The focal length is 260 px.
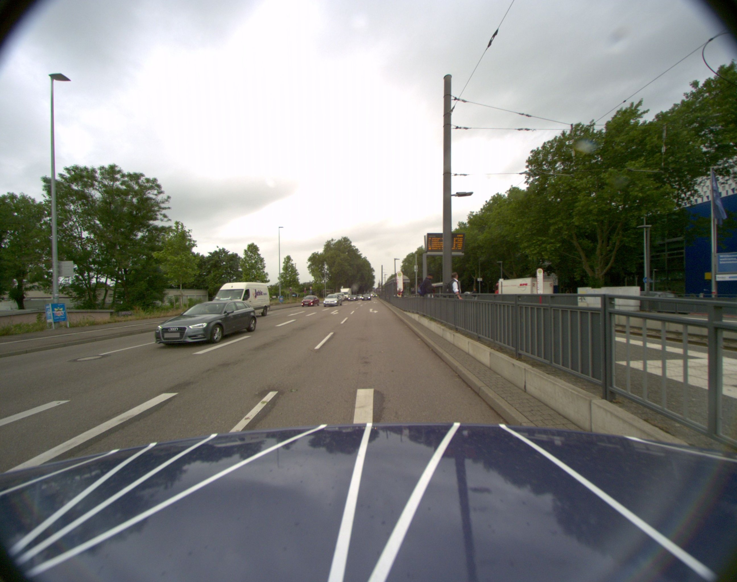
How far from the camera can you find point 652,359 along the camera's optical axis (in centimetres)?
192

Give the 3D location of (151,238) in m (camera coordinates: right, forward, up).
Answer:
(-26.97, 31.93, 6.85)

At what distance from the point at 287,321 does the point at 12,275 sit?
31710 mm

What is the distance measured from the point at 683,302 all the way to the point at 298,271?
1770 inches

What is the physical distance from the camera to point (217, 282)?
239 ft

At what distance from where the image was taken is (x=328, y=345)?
26.7ft

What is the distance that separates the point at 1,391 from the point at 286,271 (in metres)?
42.3

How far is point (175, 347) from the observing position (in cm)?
804

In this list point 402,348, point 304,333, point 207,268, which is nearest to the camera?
point 402,348

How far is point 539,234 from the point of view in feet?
113

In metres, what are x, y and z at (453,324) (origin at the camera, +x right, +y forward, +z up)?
(2.19, 6.75, -0.81)

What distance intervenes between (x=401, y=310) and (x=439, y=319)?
10.8 metres

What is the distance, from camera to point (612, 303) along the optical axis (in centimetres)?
1554

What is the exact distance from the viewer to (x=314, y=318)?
17.2 metres

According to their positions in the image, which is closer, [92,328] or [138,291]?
[92,328]

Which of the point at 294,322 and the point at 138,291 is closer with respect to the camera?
the point at 294,322

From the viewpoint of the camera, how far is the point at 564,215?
30564 mm

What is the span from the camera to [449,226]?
8796mm

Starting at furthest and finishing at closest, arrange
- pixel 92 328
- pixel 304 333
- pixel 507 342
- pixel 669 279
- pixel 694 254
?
pixel 669 279 → pixel 694 254 → pixel 92 328 → pixel 304 333 → pixel 507 342

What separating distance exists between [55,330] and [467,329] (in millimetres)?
18279

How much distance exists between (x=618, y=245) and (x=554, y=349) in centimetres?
3351

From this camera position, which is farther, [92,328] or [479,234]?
[479,234]

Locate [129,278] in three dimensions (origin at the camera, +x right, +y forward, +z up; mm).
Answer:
(-27102, 29148, 1719)
